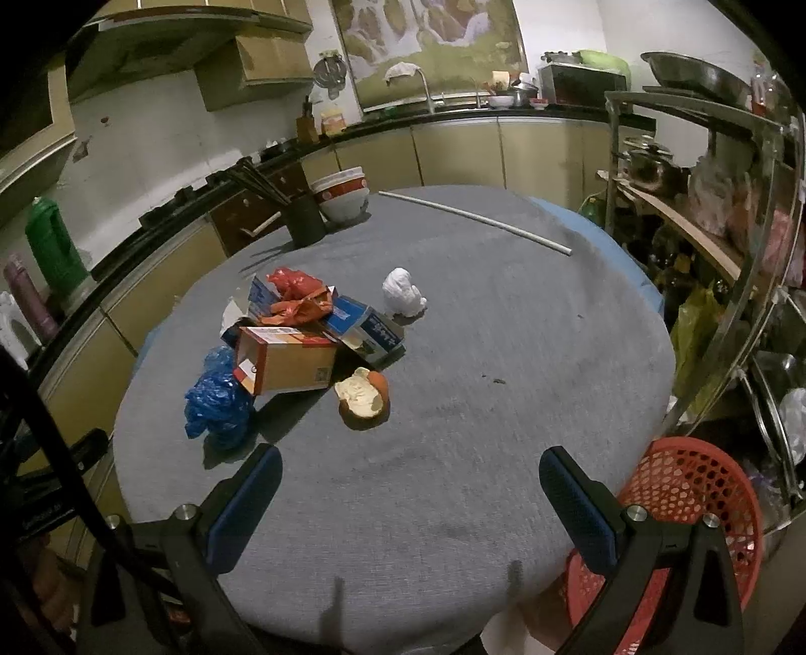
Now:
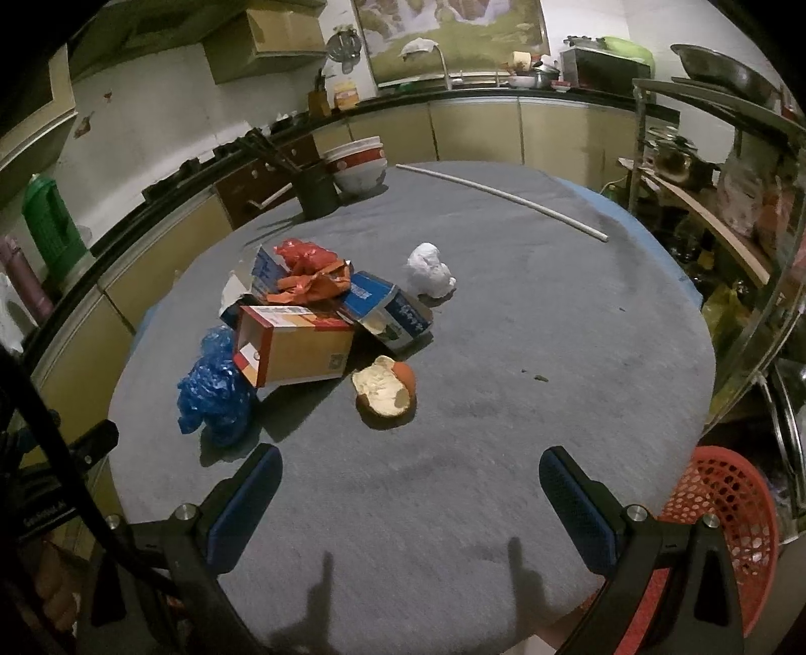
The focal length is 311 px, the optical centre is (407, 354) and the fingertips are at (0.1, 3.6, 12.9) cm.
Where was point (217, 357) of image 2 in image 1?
[219, 372]
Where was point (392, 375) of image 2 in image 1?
[368, 383]
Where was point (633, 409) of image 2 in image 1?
[587, 406]
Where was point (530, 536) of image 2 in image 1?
[492, 518]
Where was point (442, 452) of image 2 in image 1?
[412, 447]
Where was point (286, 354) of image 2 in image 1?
[279, 367]
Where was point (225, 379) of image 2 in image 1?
[226, 390]
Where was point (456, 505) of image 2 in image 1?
[425, 491]
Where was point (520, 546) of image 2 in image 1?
[482, 527]
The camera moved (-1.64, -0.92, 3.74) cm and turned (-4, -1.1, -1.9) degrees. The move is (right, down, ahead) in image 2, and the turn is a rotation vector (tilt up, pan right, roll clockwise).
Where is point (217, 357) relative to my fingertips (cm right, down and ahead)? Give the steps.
In image 1: (219, 372)
Lens distortion: too large to triangulate
Depth by eye ≈ 22.1 cm
Right of the camera ≈ -15.6 cm
Down from the camera ≈ 0.3 cm
From the fingertips = (right, down, depth) - fingertips = (-15.6, 0.3, 22.1) - (0.1, 3.6, 12.9) = (-15.7, -3.3, 9.2) cm
Would the fingertips close on that exact spot? no
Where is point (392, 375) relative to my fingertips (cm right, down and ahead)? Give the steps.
In image 1: (368, 383)
Lens distortion: small
With the camera's turn undone = (368, 383) rotated by (4, 1.1, 1.9) degrees = (374, 360)
Shift in x = 374 - 392 = -18 px
Pixels from centre = 374 - 407 = -33 px
Depth = (focal length · move right - pixels from centre · move ahead) / shift = (311 · (-1.64) - (-33) · 3.74) / (-18) = (-510.04 - (-123.42)) / (-18) = -386.62 / (-18) = 21.5 cm
Right of the camera = (x - centre x) · depth / focal length = (392 - 407) · 21.5 / 311 = -1.0 cm
Down from the camera = (y - centre y) · depth / focal length = (375 - 354) · 21.5 / 311 = 1.5 cm
From the fingertips = (right, down, depth) - fingertips = (-1.0, 1.5, 21.5) - (0.1, 3.6, 12.9) = (-1.1, -2.1, 8.6) cm
Would the fingertips close on that exact spot? no
